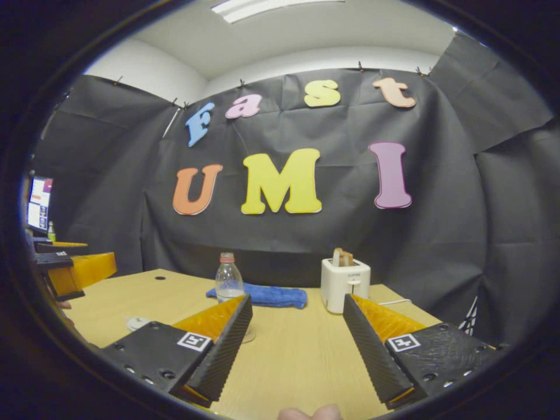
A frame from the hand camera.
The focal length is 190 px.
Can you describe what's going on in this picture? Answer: A fisheye view shows a gripper with two black and orange jaws in front of a light wooden table. On the table are a clear plastic bottle, a blue cloth and a white toaster with bread in it. Behind them, a black curtain is decorated with colorful letters spelling "Fast UMI".
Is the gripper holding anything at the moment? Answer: No, nothing between its jaws.
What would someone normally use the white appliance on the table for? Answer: It's a toaster, used for browning slices of bread.
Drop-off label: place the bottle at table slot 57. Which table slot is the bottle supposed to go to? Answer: The bottle should go to table slot 57.
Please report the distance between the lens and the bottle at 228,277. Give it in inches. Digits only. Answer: 14.4
